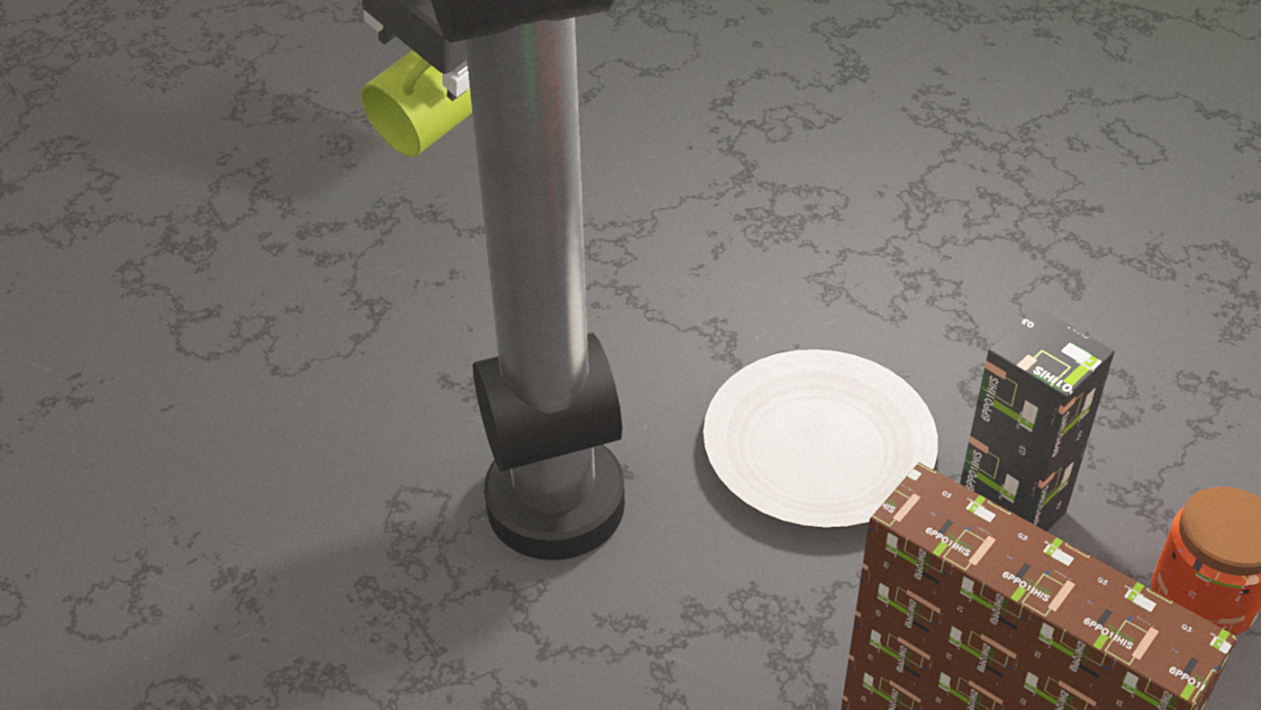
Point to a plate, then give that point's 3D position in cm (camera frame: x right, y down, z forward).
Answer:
(817, 436), at (16.2, 7.1, 132.2)

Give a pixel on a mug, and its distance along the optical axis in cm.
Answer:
(415, 101), 142.1 cm

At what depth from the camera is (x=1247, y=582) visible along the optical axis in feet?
3.675

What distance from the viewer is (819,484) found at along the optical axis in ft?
4.218

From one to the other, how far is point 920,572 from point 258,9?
3.942 ft

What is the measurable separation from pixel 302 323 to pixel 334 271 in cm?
7.3

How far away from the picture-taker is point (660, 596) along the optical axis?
3.989 feet

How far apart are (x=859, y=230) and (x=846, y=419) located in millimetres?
255

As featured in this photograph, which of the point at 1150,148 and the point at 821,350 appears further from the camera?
the point at 1150,148

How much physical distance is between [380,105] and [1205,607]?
34.28 inches

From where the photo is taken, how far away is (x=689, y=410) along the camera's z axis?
1.352 metres

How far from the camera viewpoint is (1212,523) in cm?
113.5

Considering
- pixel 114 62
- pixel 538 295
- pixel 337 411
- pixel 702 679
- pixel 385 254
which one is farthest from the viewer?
pixel 114 62

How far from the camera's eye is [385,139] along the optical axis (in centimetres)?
148.6

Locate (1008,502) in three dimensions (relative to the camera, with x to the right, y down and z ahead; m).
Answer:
(0.300, 0.117, 1.210)

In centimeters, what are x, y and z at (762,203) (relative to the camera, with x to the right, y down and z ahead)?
(13.4, -15.4, 154.3)

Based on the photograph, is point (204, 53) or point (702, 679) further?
point (204, 53)

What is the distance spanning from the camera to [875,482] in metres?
1.284

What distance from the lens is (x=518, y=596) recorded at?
3.996ft
